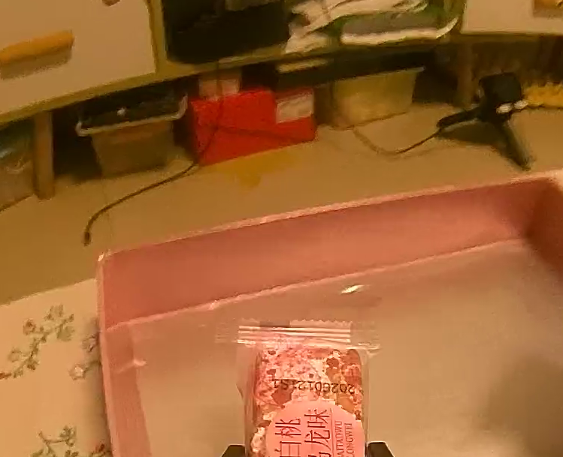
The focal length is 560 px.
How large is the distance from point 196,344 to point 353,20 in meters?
0.800

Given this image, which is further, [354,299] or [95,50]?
[95,50]

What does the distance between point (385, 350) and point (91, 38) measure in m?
0.734

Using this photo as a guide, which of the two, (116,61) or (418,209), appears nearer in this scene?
(418,209)

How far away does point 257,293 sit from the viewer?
10.99 inches

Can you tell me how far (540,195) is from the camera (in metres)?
0.308

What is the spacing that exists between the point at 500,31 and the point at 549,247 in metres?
0.867

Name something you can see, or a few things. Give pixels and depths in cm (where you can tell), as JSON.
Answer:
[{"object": "shallow pink box", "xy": [310, 256], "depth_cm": 28.0}, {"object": "pink-flowered clear-wrapped snack", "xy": [307, 443]}]

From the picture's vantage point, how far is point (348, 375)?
0.509ft

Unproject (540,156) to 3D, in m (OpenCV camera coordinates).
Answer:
(0.517, -0.162, 1.050)

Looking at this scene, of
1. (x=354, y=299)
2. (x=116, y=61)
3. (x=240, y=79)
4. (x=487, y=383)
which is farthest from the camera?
(x=240, y=79)

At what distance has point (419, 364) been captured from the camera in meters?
0.248

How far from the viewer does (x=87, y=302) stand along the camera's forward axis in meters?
0.292

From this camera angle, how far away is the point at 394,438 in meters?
0.217

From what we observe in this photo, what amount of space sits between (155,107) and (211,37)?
0.495 feet

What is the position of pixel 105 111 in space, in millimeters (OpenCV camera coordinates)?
(-295, -205, 907)

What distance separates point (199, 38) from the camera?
0.862 m

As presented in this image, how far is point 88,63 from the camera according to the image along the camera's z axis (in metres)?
0.823
